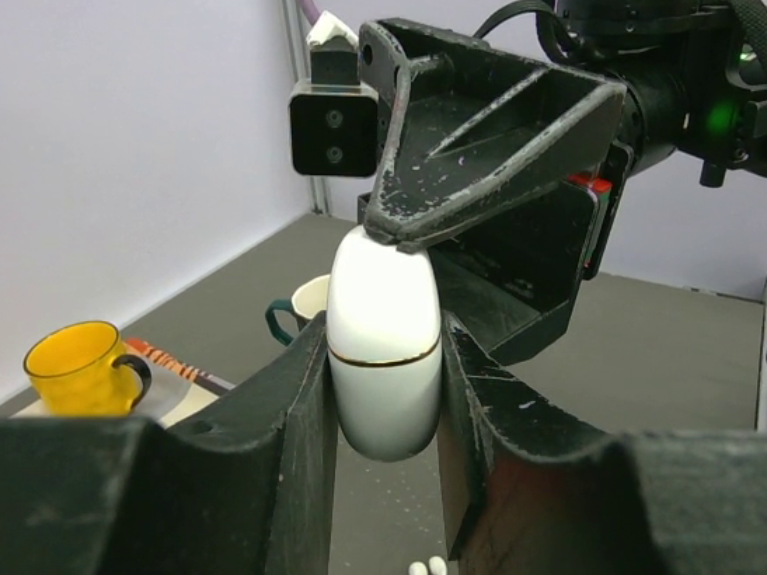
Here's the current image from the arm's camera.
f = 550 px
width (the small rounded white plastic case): 2cm
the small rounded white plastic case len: 5cm
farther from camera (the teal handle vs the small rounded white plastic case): The teal handle
